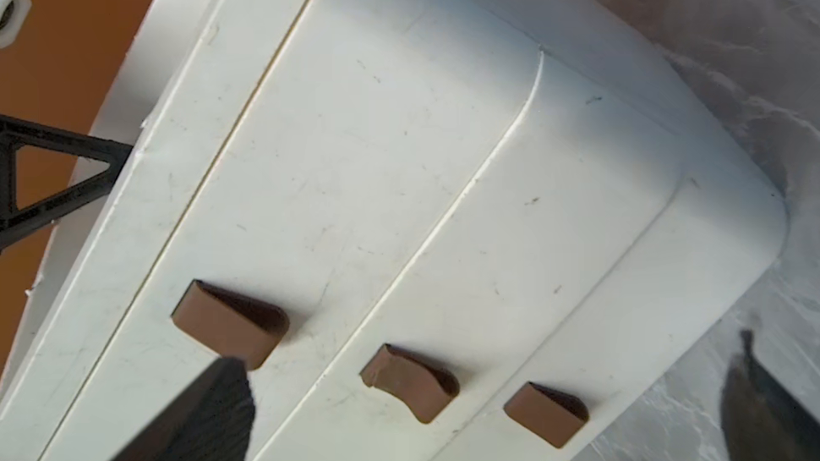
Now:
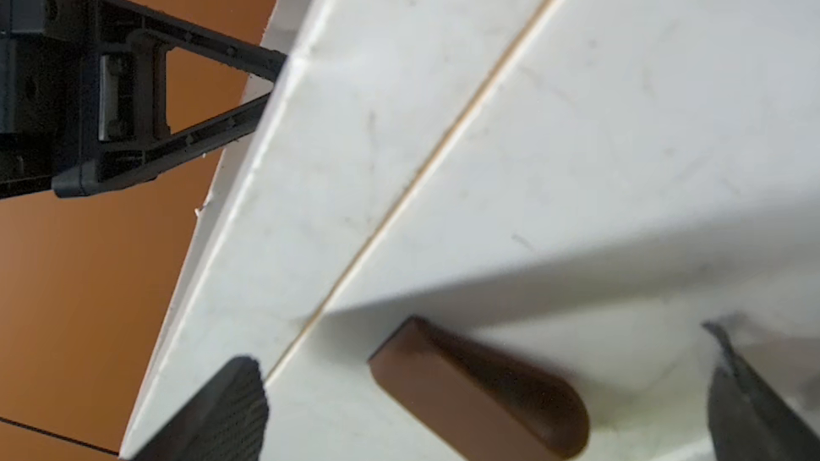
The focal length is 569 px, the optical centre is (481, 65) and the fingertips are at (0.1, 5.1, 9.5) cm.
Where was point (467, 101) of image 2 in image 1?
[209, 165]
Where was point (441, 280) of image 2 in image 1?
[204, 263]
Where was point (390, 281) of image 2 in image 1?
[181, 259]
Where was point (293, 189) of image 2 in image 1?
[133, 212]
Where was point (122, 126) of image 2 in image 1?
out of view
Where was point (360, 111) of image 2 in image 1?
[165, 173]
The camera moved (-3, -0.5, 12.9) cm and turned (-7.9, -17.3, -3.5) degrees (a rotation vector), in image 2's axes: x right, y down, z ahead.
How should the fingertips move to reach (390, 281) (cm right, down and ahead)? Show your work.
In image 1: (181, 259)
Lens distortion: small
With the camera's turn undone = (181, 259) rotated by (7.9, 17.3, 3.5) degrees = (374, 148)
Disparity in y = 148 - 281 = -133 px
Pixels from centre = 148 - 65 = 83 px
Depth = (focal length × move down - pixels from centre × move ahead) / disparity = (569 × (-0.5) - 83 × 12.9) / (-133) = (-284.5 - 1070.7) / (-133) = -1355.2 / (-133) = 10.2 cm
Right of the camera ≈ -1.6 cm
Down from the camera ≈ 3.6 cm
From the fingertips = (right, down, depth) - fingertips = (-1.6, 3.6, 10.2) - (0.1, 5.1, 9.5) = (-1.7, -1.5, 0.7) cm
Would the fingertips close on that exact spot? maybe
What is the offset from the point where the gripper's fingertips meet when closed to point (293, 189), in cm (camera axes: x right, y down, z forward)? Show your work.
In image 1: (133, 212)
Lens distortion: small, but non-square pixels can throw off triangulation
Estimated depth ≈ 9.9 cm
Right of the camera ≈ -3.3 cm
Down from the camera ≈ 2.0 cm
From the fingertips = (right, down, depth) - fingertips = (-3.3, 2.0, 9.9) - (0.1, 5.1, 9.5) = (-3.4, -3.1, 0.4) cm
Would the fingertips close on that exact spot? no
